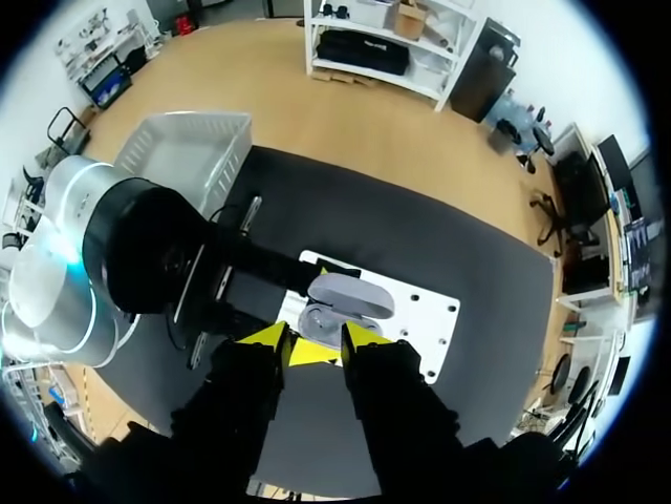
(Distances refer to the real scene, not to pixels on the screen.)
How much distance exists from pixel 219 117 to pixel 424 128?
155.9 cm

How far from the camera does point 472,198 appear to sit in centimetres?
126.0

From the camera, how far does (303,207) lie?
1.253 ft

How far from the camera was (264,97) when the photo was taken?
141.9cm

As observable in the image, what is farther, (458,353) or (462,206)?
(462,206)

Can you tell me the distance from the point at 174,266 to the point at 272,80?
78.71 inches

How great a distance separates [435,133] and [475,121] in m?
0.667

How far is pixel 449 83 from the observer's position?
3.869ft

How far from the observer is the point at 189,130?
389mm

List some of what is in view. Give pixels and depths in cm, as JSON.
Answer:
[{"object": "grey box", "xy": [189, 158], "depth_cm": 40.8}, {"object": "open case", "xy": [346, 300], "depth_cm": 11.6}]

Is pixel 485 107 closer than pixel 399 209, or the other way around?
pixel 399 209

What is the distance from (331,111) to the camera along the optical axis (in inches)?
54.59

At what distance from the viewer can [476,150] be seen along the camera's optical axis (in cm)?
138.0

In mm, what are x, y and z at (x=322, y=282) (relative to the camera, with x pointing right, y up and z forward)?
(0, -20, 118)

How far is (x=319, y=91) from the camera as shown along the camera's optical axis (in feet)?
4.736

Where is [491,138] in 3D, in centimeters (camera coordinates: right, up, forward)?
(150.8, 95.5, 138.8)

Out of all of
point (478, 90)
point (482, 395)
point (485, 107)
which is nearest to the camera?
point (482, 395)

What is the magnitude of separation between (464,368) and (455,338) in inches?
2.84
